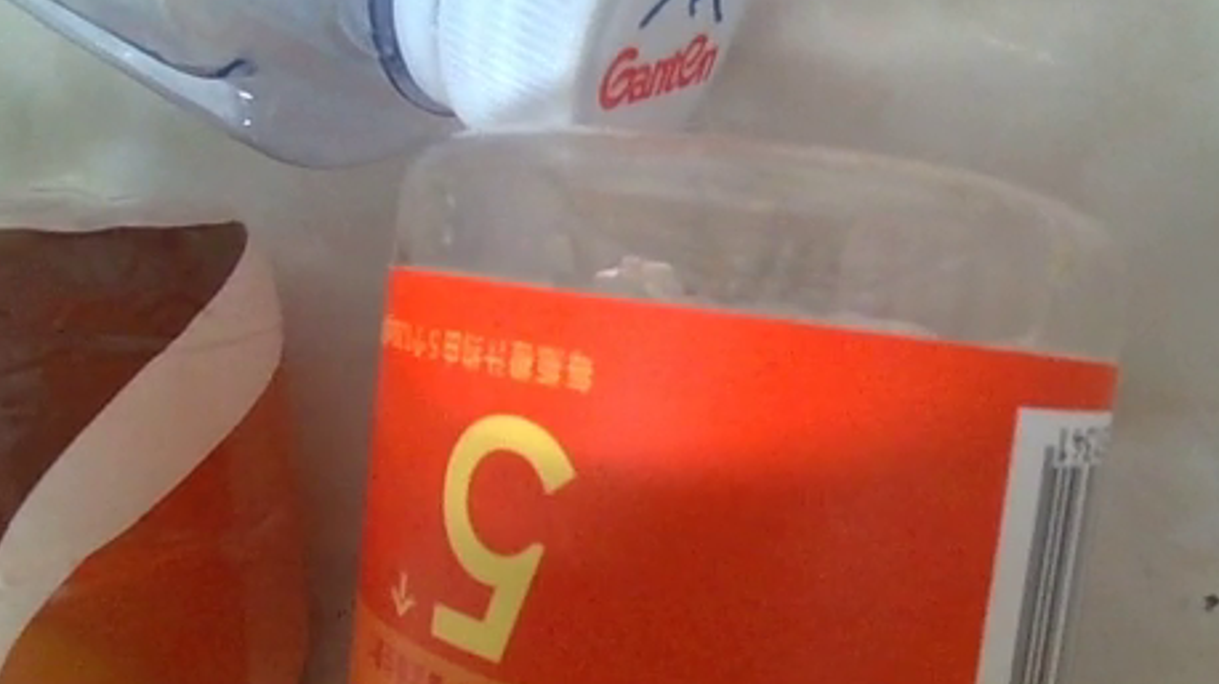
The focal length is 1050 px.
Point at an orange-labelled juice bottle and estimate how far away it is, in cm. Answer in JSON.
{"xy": [696, 626], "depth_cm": 6.2}
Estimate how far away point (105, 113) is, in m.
0.14
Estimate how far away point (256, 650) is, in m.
0.10
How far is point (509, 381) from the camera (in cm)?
6.4
